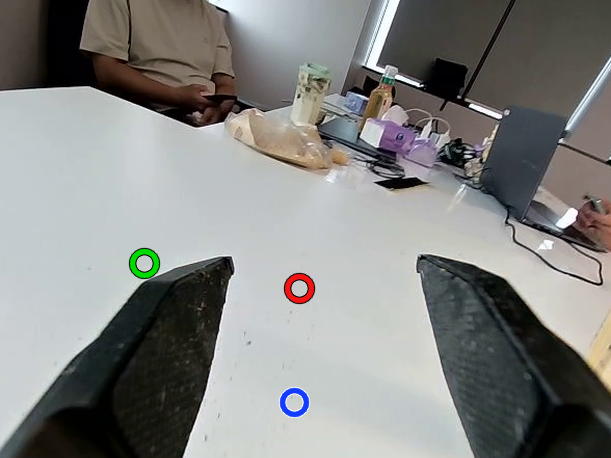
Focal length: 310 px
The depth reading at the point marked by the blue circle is 7.4 inches.
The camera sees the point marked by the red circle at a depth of 11.1 inches.
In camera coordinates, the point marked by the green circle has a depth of 10.0 inches.
